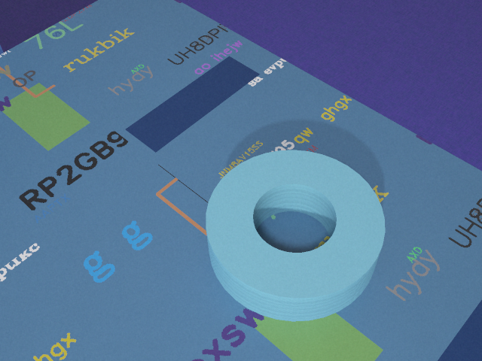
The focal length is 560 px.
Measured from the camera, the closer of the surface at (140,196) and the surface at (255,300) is the surface at (255,300).
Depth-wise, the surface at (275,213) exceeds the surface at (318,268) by 38 mm.
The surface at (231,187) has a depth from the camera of 226 mm.
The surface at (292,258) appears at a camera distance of 205 mm.
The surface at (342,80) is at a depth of 1546 mm.
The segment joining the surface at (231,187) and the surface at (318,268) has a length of 49 mm.
